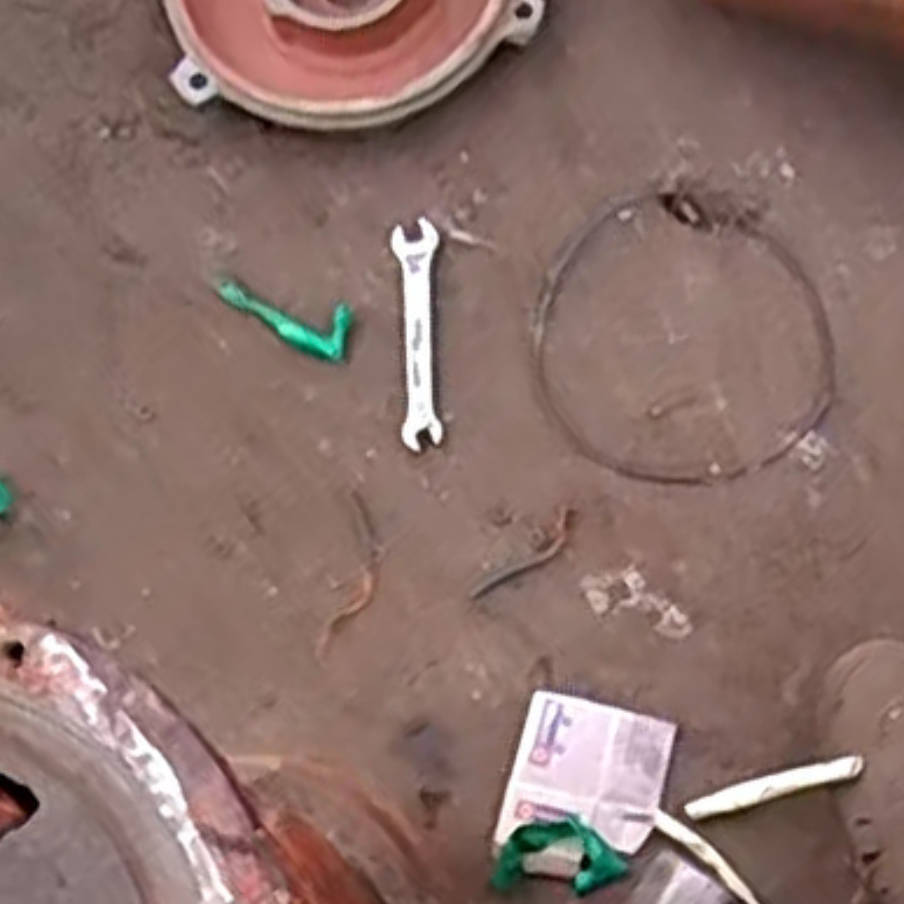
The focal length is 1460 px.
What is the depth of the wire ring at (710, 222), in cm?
74.0
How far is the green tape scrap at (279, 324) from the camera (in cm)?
74.8
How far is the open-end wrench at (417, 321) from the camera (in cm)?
74.4
